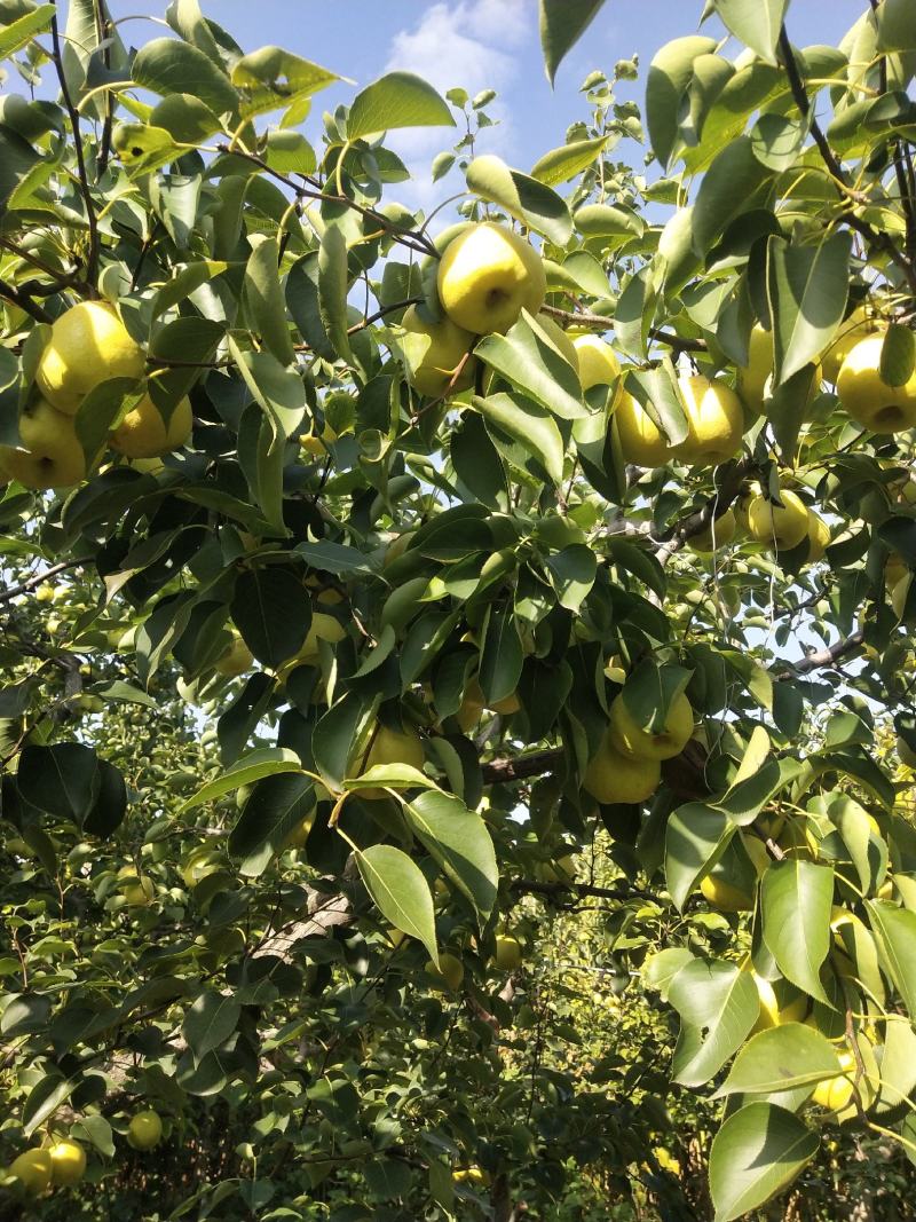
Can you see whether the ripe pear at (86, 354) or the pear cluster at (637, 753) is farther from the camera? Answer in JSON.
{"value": "pear cluster"}
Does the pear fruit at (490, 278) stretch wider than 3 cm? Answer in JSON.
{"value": true}
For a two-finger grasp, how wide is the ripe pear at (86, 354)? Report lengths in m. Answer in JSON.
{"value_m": 0.069}
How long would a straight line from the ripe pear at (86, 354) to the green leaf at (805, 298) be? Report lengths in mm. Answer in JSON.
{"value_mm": 452}
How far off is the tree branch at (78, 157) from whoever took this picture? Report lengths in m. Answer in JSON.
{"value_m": 0.886}
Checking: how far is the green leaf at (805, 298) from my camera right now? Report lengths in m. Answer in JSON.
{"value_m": 0.833}
